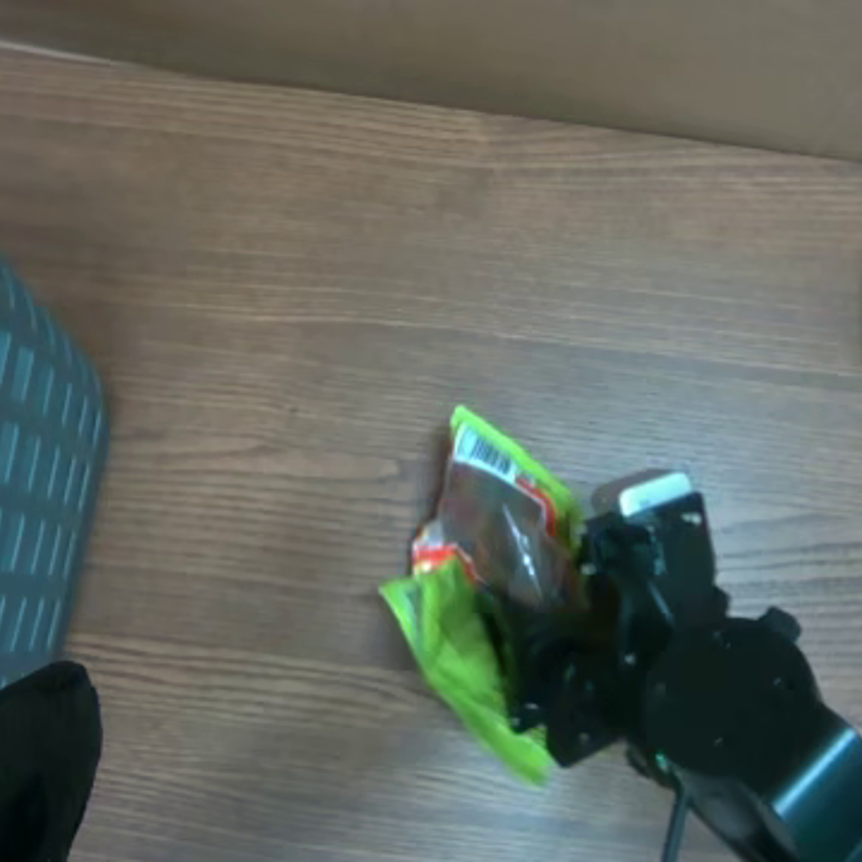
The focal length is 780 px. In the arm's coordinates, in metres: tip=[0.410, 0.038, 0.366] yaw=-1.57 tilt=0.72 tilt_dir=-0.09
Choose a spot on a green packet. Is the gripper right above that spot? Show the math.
Green packet: at (506, 506)
Where the gripper would land: (447, 658)
Error right in the picture ≈ 0.031 m
Error up in the picture ≈ 0.082 m
Picture right, in the arm's axes = (cos(yaw), sin(yaw)) = (cos(-1.57), sin(-1.57)) = (0.001, -1.000)
Picture up, in the arm's axes = (-sin(yaw), cos(yaw)) = (1.000, 0.001)
Move = error right × picture right + error up × picture up = 0.031 × (0.001, -1.000) + 0.082 × (1.000, 0.001) = (0.082, -0.031) m
Goal = tip + move = (0.410, 0.038) + (0.082, -0.031) = (0.492, 0.007) m
Distance to move = √(0.082² + (-0.031)²) = 0.088 m
Lined up (within 0.02 m)? 0.088 ≥ 0.02, so no
